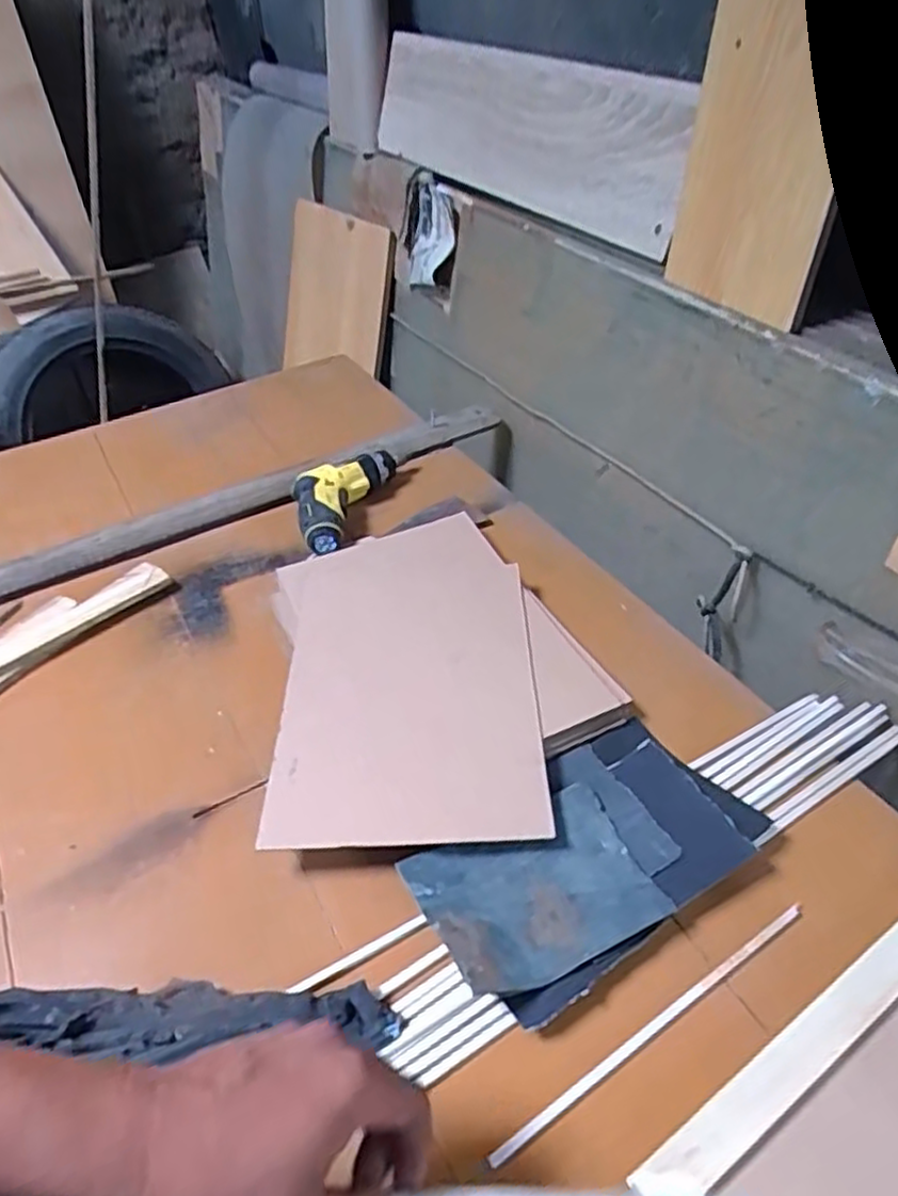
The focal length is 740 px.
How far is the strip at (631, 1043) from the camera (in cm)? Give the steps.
Edge pixels: (488, 1166), (800, 907)
True span ~ 25.0 cm
Span in the image = sqrt((800 - 488)**2 + (1166 - 907)**2) = 405 px
Distance from the camera = focal length * true span / span in the image = 740 * 25.0 / 405 = 45.7 cm
